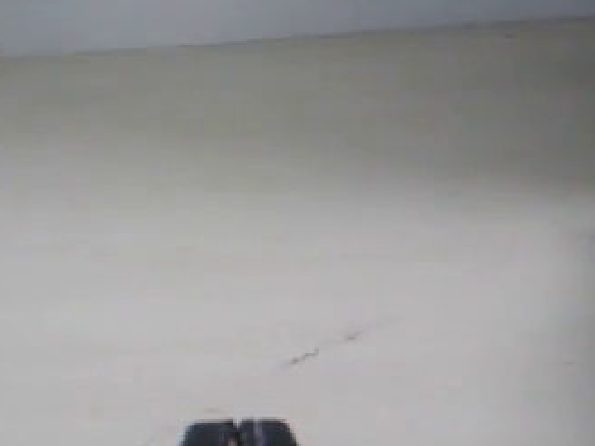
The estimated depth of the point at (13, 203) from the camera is 19.8 inches.
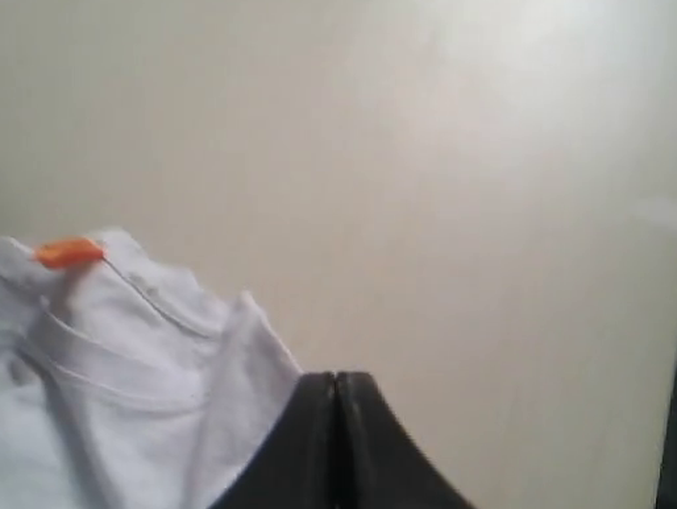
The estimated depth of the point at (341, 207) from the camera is 15.4 inches.
